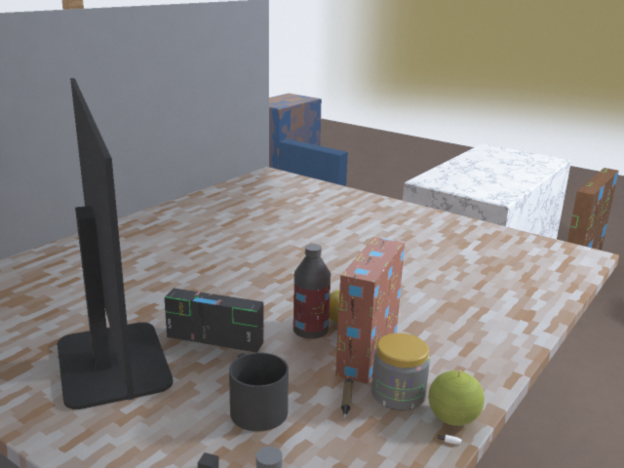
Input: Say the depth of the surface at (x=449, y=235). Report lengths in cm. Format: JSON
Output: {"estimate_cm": 169.7}
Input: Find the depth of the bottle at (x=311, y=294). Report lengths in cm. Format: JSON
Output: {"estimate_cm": 118.4}
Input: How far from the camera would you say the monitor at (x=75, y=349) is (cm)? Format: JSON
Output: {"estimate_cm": 114.8}
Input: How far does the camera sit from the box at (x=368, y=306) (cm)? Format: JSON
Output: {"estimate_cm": 104.2}
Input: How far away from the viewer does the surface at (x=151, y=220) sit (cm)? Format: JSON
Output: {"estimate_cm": 173.3}
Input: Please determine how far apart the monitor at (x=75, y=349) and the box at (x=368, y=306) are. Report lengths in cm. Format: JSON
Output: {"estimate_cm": 51.9}
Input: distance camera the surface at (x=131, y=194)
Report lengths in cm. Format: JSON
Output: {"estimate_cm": 175.6}
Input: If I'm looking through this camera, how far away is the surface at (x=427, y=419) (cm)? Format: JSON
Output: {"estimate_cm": 101.5}
